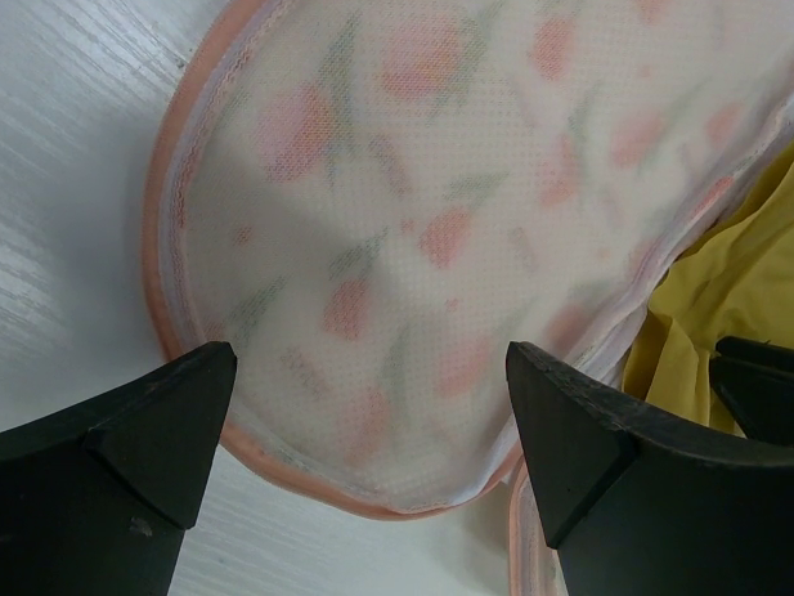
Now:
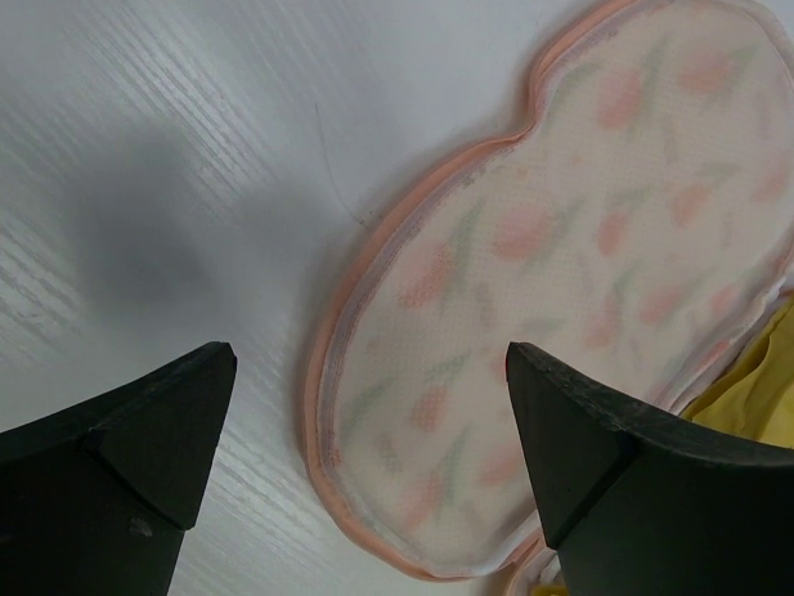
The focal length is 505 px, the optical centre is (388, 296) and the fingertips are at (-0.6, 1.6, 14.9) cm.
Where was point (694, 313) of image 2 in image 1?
[686, 145]
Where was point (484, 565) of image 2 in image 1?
[463, 491]
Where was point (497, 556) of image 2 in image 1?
[478, 478]
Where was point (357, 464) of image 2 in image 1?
[263, 389]
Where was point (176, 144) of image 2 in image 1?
out of view
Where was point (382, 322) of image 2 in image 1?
[251, 204]
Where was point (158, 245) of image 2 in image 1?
out of view
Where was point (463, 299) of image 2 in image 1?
[359, 160]
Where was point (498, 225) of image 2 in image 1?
[385, 51]
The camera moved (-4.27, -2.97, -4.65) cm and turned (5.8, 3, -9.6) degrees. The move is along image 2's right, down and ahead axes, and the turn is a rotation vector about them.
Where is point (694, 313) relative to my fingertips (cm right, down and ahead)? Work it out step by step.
Same point in image 1: (686, 145)
Lens distortion: small
Corrected for the turn = (686, 145) rotated by (-5.8, -3, 9.6) degrees = (662, 249)
Shift in y = 249 - 313 = -64 px
Pixels from centre = 249 - 296 = -47 px
Depth = (focal length * move down - pixels from centre * move ahead) / shift = (505 * (-2.97) - (-47) * (-4.65)) / (-64) = (-1499.85 - 218.55) / (-64) = -1718.4 / (-64) = 26.9 cm
Right of the camera ≈ 16.5 cm
Down from the camera ≈ 0.9 cm
From the fingertips = (right, down, depth) - fingertips = (16.5, 0.9, 26.9) - (-0.6, 1.6, 14.9) = (17.1, -0.7, 12.0) cm
Between the fingers? no
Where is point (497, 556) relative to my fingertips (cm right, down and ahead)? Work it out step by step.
Same point in image 1: (478, 478)
Lens distortion: small
Corrected for the turn = (478, 478) rotated by (-5.8, -3, 9.6) degrees = (417, 547)
Shift in x = 417 - 497 = -80 px
Pixels from centre = 417 - 388 = 29 px
Depth = (focal length * move right - pixels from centre * move ahead) / shift = (505 * (-4.27) - 29 * (-4.65)) / (-80) = (-2156.35 - (-134.85)) / (-80) = -2021.5 / (-80) = 25.3 cm
Right of the camera = (x - centre x) * depth / focal length = (497 - 388) * 25.3 / 505 = 5.5 cm
Down from the camera = (y - centre y) * depth / focal length = (556 - 296) * 25.3 / 505 = 13.0 cm
From the fingertips = (right, down, depth) - fingertips = (5.5, 13.0, 25.3) - (-0.6, 1.6, 14.9) = (6.1, 11.4, 10.4) cm
Between the fingers? no
